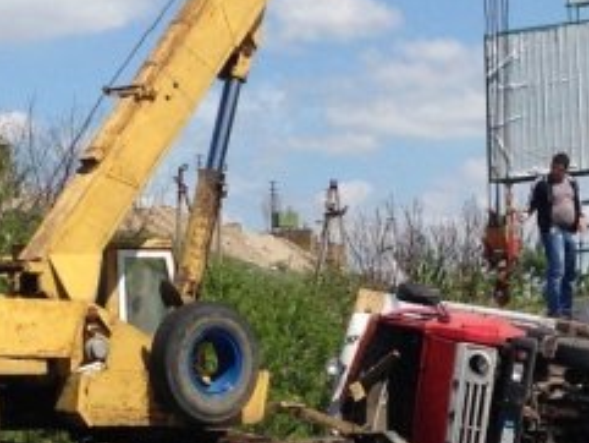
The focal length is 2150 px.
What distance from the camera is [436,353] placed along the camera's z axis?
1991 cm

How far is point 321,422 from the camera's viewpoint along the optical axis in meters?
19.4

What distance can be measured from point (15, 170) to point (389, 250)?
17293mm

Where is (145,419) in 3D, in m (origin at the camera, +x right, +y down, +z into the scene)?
(-1.21, 1.60, 17.36)

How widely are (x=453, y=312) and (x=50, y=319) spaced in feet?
17.3

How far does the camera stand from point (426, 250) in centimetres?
5431

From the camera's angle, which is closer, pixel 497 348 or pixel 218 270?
pixel 497 348

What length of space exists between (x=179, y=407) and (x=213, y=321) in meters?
0.77

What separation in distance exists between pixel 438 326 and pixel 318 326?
294 inches

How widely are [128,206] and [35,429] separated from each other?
80.0 inches

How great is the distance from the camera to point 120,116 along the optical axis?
60.7 ft

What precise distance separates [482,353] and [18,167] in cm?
2115

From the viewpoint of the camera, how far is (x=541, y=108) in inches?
1857

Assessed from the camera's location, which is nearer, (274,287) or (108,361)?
(108,361)

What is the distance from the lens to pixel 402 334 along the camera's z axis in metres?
20.3

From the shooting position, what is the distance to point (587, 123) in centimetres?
4622

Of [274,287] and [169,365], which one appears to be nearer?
[169,365]

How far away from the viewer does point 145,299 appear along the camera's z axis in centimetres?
1823

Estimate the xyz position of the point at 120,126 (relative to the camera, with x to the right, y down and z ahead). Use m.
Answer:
(-1.48, -0.81, 18.45)

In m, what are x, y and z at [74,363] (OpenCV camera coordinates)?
(-1.74, 1.12, 17.02)

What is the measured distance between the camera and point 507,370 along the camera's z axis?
19605 millimetres
